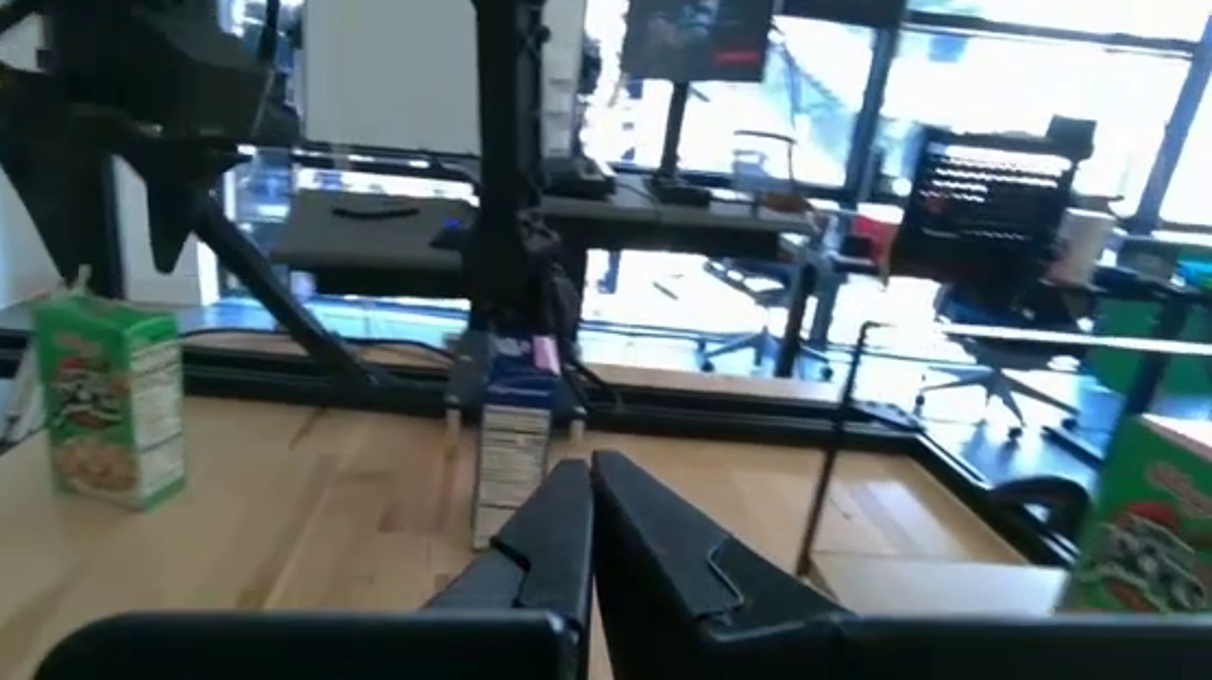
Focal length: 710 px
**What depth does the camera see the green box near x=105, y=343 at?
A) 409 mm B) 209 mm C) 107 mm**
A

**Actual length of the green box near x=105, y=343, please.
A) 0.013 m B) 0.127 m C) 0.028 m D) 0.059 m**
B

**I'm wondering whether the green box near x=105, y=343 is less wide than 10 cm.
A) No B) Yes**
B

